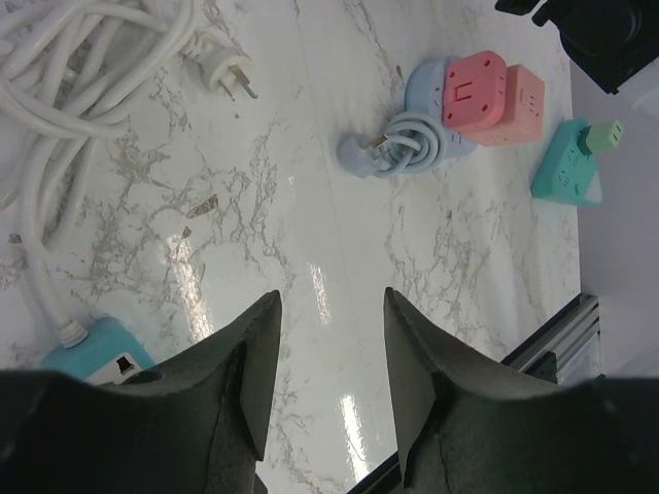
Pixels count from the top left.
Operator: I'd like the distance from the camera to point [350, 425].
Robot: 38.6 cm
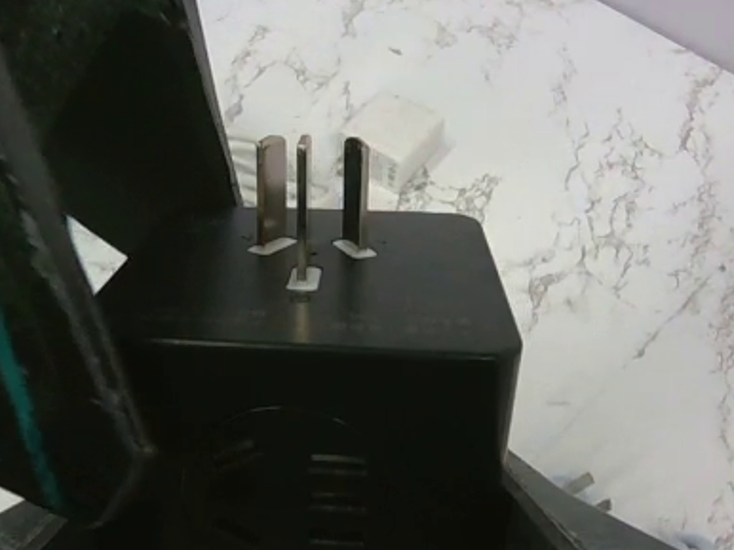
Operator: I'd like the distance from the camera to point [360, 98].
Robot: 58.6 cm
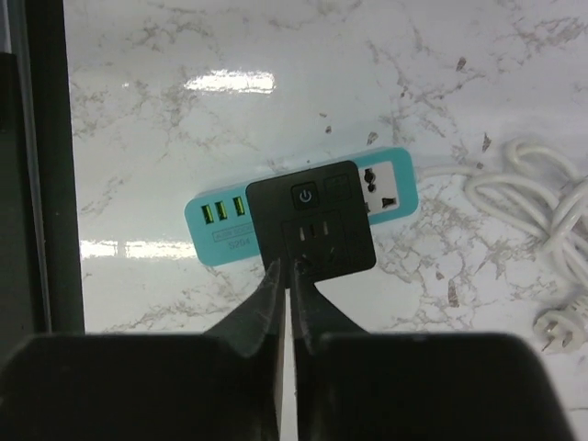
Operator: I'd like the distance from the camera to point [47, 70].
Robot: 24.6 cm
